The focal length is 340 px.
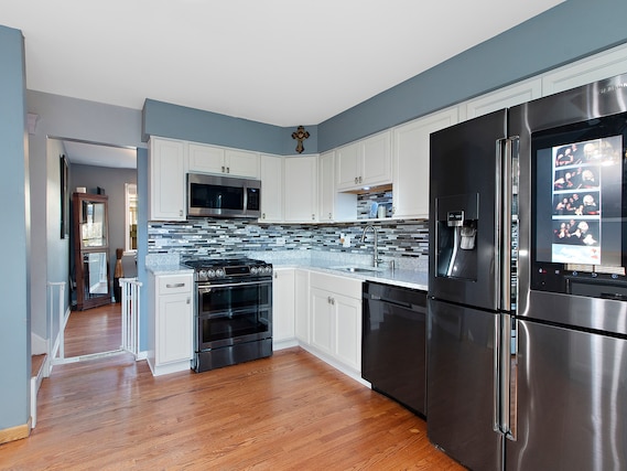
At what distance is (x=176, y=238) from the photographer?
3.51m

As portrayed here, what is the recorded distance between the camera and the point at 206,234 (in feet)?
12.1

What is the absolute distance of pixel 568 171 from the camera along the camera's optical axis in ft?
4.63

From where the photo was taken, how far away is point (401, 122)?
277 cm

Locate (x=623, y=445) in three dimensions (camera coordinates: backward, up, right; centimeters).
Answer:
(-127, -76, 112)

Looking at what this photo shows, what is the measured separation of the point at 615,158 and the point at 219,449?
2337mm

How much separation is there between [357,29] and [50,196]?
3.31m

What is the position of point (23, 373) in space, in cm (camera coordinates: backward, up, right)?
(-203, -82, -173)

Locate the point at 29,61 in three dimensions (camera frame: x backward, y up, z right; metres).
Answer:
(-2.37, 1.21, -1.98)

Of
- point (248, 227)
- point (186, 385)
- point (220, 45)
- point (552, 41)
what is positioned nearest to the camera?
point (552, 41)

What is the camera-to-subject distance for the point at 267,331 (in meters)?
3.36

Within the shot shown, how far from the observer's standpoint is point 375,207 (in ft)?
10.9

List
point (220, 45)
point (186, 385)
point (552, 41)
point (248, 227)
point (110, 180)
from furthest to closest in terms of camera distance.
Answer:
point (110, 180) → point (248, 227) → point (186, 385) → point (220, 45) → point (552, 41)

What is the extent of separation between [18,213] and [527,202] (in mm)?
2718

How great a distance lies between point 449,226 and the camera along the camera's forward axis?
1.92 meters

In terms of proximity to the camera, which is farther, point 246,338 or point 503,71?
point 246,338

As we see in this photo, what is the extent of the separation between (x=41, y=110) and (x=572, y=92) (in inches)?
145

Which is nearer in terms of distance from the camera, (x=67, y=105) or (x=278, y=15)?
(x=278, y=15)

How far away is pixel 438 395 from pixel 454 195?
1114 millimetres

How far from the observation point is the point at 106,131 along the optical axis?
3.14 m

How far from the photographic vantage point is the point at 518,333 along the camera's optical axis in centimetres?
155

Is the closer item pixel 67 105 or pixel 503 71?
pixel 503 71

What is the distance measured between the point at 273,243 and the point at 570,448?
126 inches
